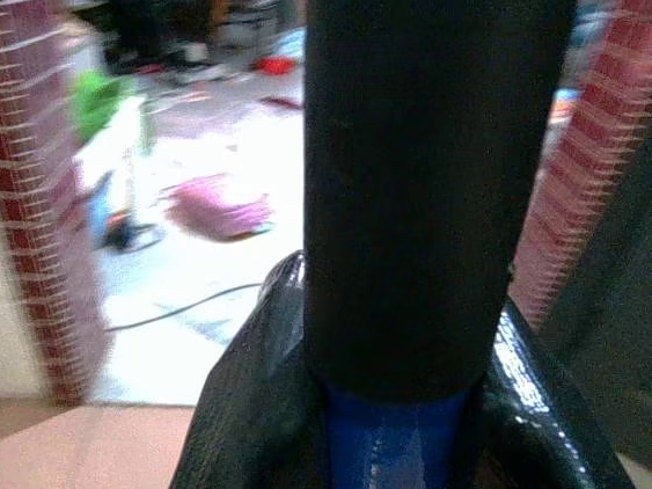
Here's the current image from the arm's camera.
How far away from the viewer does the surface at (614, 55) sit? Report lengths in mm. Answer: About 765 millimeters.
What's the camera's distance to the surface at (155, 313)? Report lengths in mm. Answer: About 1134 millimeters.
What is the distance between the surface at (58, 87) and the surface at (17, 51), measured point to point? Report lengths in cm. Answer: About 10.1 centimeters.
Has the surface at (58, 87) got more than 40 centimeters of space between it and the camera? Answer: Yes.
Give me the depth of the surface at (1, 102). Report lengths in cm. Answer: About 58.7 centimeters.
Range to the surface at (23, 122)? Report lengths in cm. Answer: About 60.1 centimeters.
